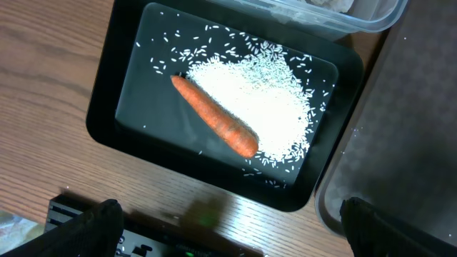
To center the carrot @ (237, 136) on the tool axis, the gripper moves 0.01 m right and 0.05 m down.
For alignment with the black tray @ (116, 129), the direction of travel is left.
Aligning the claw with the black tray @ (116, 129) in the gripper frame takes 0.15 m left and 0.06 m down.
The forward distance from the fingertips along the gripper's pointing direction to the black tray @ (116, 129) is 0.20 m.
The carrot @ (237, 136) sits 0.17 m from the gripper's fingertips.
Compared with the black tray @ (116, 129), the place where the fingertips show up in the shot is lower.
